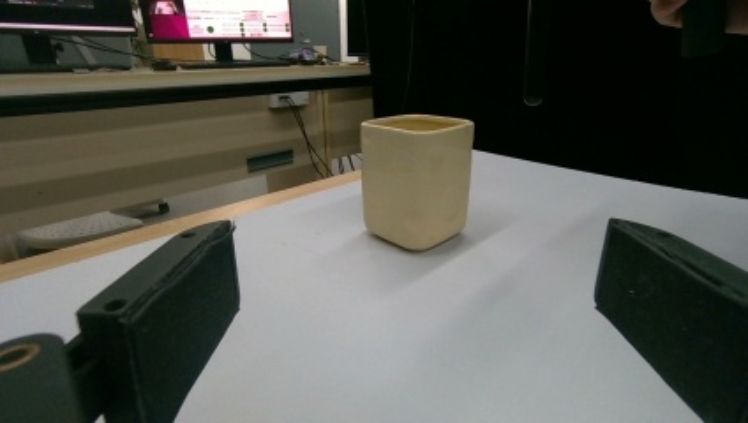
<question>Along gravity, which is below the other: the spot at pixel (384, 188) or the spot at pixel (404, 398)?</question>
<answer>spot at pixel (404, 398)</answer>
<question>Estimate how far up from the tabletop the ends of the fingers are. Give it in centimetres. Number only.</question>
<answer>11.5</answer>
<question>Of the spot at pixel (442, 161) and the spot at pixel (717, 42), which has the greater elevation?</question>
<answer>spot at pixel (717, 42)</answer>
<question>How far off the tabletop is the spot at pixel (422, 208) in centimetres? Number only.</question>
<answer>4.6</answer>
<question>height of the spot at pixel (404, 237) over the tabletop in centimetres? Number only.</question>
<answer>1.6</answer>
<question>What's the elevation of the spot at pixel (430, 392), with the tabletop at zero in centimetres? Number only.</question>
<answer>0.0</answer>
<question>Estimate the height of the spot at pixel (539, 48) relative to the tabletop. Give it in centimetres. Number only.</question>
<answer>17.0</answer>
